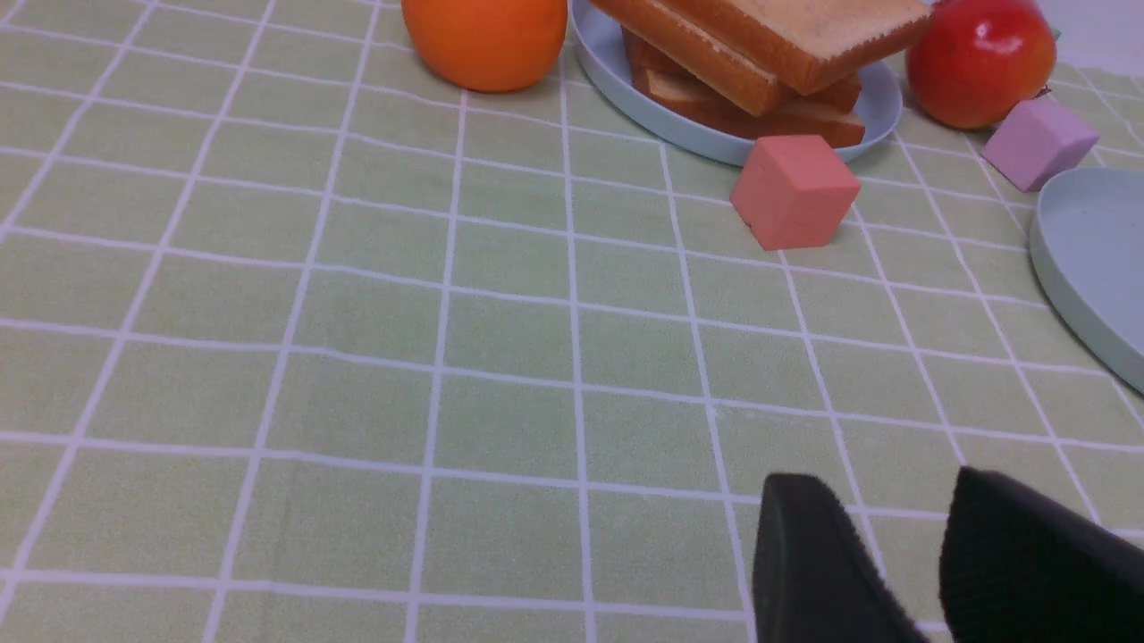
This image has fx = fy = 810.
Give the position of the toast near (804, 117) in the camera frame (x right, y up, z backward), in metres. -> [0.113, 0.106, -0.401]
